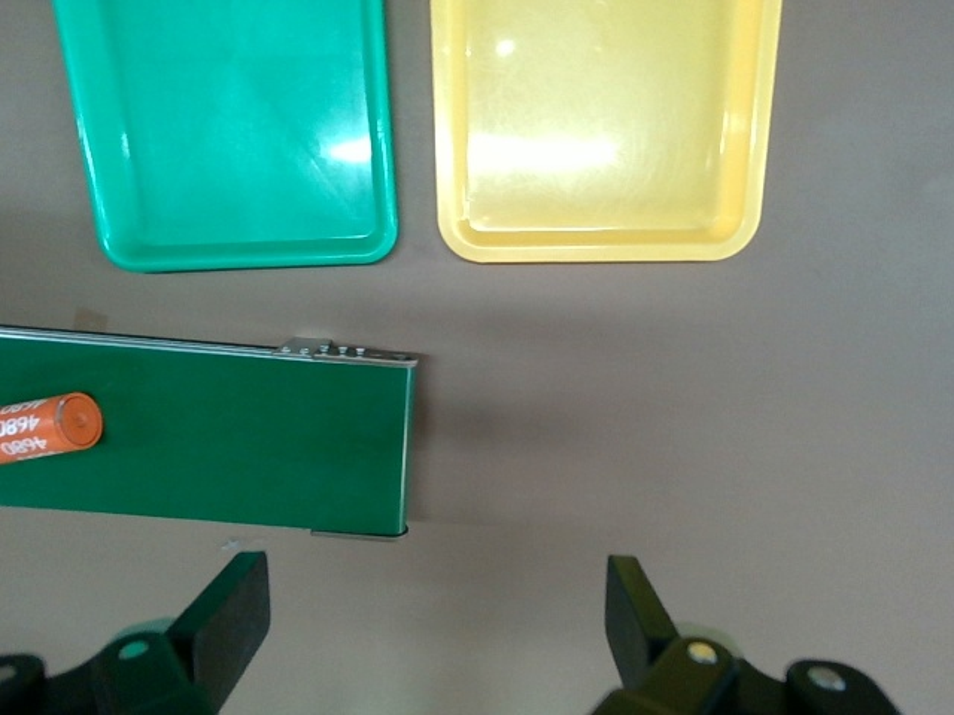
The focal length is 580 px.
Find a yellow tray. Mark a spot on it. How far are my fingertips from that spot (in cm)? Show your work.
Where the fingertips would meet: pixel (442, 569), depth: about 16.4 cm
Yellow tray: pixel (604, 122), depth: about 47.8 cm
Forward = object depth - fingertip depth = 47.8 - 16.4 = 31.4 cm
Right of the fingertips: about 11.4 cm
Down from the fingertips: about -25.7 cm
Total distance = sqrt(forward^2 + right^2 + down^2) = sqrt(31.4^2 + 11.4^2 + (-25.7)^2) = 42.1 cm
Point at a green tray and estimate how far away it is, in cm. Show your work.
Pixel: (233, 118)
Edge pixels: (80, 137), (390, 124)
Size in the image = sqrt((390 - 80)^2 + (137 - 124)^2) = 310 px
Real size: about 25.1 cm
Depth = focal length * real size / size in the image = 580 * 25.1 / 310 = 47.0 cm
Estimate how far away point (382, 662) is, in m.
0.602
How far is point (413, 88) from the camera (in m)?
0.473
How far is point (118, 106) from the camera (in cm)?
47.7
